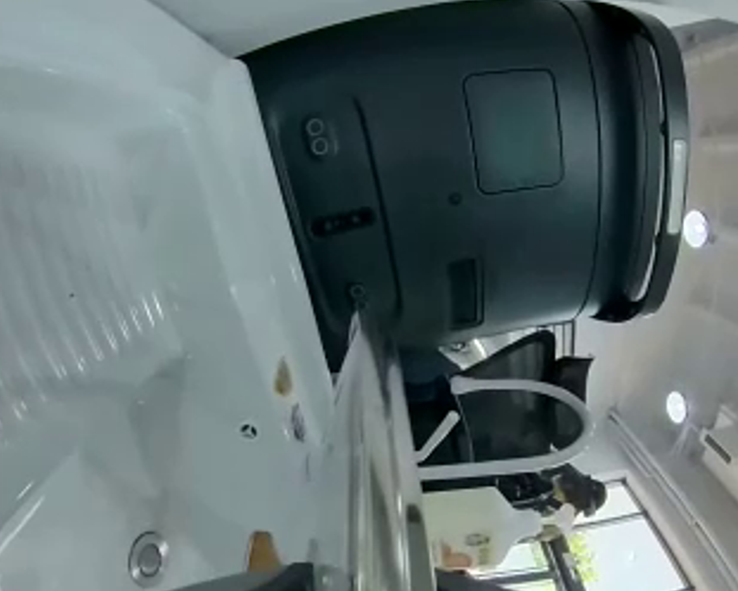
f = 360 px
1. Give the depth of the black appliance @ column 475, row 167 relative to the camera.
48 centimeters
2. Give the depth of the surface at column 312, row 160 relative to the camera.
48 centimeters
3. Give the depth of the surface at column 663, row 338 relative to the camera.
498 centimeters
